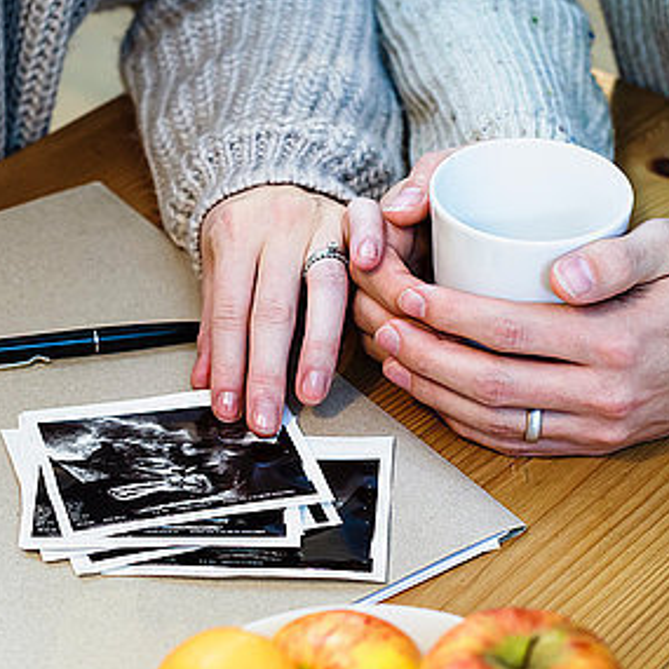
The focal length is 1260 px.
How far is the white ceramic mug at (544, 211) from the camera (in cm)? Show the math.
Opposite edges: (429, 205), (634, 205)
Actual span ≈ 12.6 cm
Span in pixels = 634 - 429 = 205 px
Depth = focal length * actual span / span in pixels = 1260 * 12.6 / 205 = 77.4 cm
